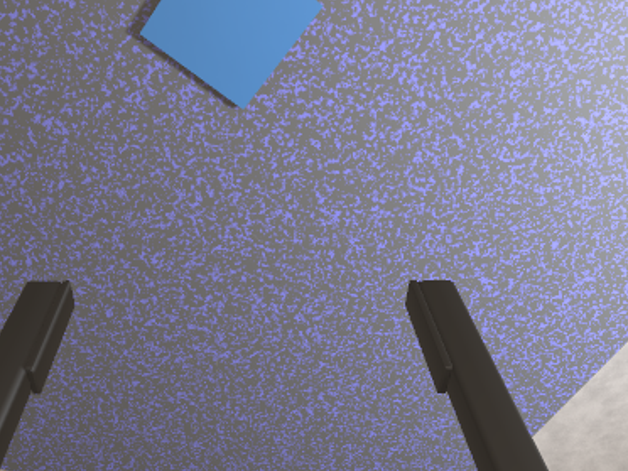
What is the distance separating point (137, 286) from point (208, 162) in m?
0.141

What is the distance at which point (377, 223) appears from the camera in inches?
20.22

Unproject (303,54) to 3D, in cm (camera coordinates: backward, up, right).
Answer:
(-43.0, 13.6, -0.9)

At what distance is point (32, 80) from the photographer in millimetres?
408

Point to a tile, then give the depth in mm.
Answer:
(230, 14), 401 mm

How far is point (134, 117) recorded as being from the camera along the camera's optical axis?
0.434 m

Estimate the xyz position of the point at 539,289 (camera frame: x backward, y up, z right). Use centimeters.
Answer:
(-57.5, -5.2, 21.2)

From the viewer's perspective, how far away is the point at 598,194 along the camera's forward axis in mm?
529

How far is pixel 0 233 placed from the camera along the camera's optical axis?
0.467 meters

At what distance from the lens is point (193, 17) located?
0.398 m

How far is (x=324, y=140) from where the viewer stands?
18.39 inches

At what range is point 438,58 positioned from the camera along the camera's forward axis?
446 millimetres
